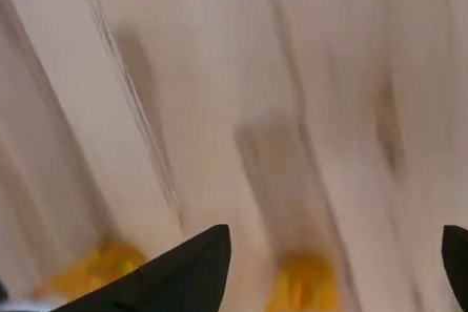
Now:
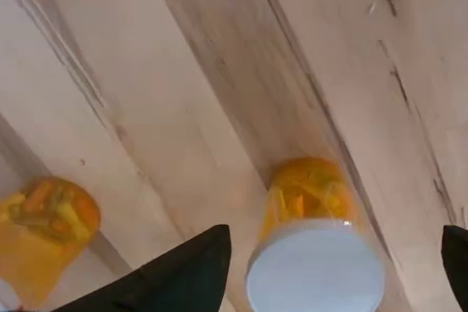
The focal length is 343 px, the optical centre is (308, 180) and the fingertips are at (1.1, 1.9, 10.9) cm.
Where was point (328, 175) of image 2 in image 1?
[324, 274]
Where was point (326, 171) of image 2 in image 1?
[324, 268]
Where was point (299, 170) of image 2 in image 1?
[302, 264]
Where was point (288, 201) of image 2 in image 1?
[292, 294]
